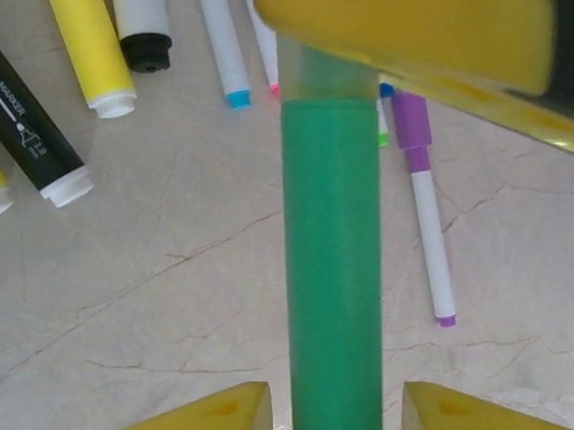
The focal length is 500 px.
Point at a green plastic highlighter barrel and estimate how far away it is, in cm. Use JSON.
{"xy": [332, 320], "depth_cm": 8.1}
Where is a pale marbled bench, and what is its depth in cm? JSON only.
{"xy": [162, 333], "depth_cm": 17.3}
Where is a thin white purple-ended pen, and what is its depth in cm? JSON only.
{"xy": [427, 231], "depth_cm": 22.9}
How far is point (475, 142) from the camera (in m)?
0.253
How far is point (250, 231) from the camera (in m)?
0.191
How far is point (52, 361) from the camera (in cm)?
15.6
